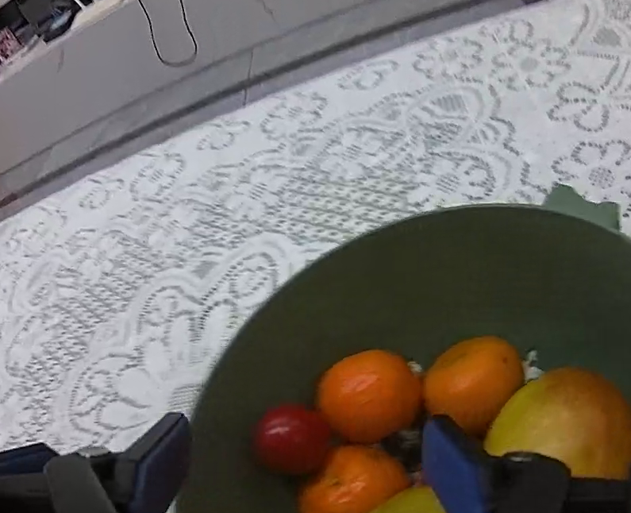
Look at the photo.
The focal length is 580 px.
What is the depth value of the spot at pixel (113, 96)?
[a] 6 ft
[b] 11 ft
a
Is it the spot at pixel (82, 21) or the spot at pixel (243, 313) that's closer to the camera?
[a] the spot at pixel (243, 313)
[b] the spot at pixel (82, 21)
a
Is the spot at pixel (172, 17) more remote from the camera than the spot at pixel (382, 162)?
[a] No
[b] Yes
b
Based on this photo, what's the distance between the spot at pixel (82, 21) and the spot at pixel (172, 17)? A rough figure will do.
1 ft
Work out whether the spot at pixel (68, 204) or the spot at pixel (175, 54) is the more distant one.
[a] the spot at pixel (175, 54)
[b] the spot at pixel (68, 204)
a
